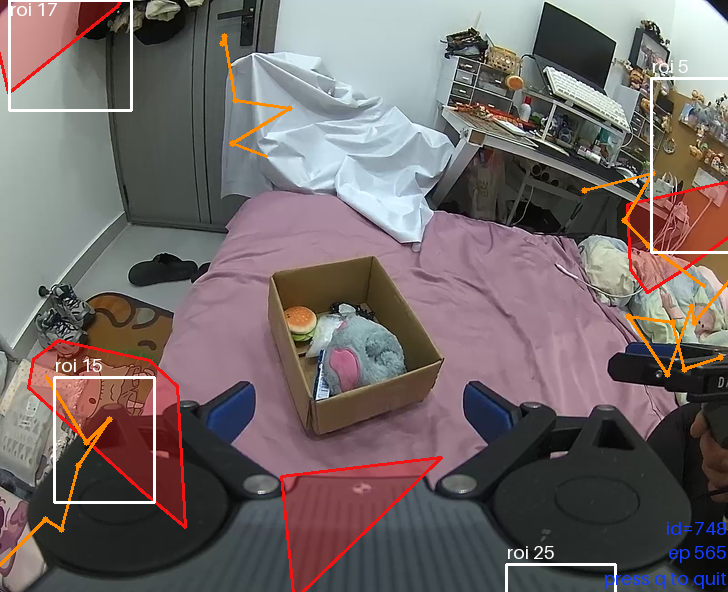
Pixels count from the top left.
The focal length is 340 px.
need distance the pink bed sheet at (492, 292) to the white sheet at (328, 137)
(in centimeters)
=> approximately 62.3 cm
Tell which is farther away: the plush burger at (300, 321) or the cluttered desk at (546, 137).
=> the cluttered desk
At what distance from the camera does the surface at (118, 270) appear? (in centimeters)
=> approximately 115.2 cm
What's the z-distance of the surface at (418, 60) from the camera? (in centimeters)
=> approximately 92.5 cm
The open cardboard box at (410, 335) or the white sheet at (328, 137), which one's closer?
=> the open cardboard box
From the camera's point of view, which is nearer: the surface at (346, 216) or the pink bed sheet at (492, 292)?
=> the pink bed sheet at (492, 292)
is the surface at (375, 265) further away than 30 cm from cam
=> yes
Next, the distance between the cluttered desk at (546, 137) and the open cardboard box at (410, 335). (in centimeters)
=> approximately 91.1 cm
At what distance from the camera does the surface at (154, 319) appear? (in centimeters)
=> approximately 100.1 cm
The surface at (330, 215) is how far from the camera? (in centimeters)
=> approximately 72.2 cm
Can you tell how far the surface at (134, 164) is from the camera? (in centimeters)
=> approximately 119.7 cm
